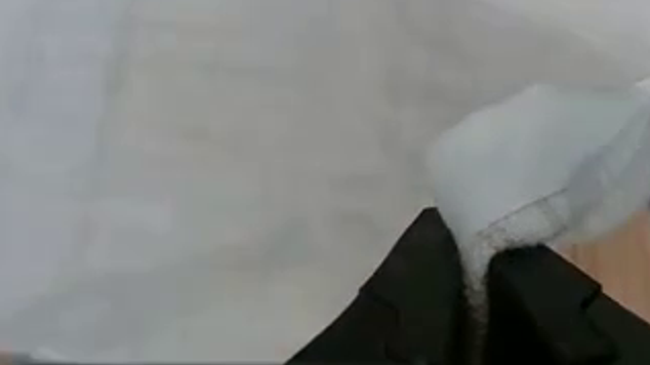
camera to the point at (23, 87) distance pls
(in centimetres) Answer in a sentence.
It's 43.5 centimetres away.
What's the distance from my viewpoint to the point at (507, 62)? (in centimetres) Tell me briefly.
Roughly 36.3 centimetres from the viewpoint.
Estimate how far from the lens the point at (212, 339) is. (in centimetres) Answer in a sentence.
I'd estimate 38.1 centimetres.
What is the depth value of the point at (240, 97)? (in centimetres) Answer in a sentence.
The camera is 40.0 centimetres from the point at (240, 97).
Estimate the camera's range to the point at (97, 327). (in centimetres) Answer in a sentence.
It's roughly 39.8 centimetres from the lens.
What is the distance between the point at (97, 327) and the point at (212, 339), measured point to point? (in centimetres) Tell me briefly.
7.0 centimetres
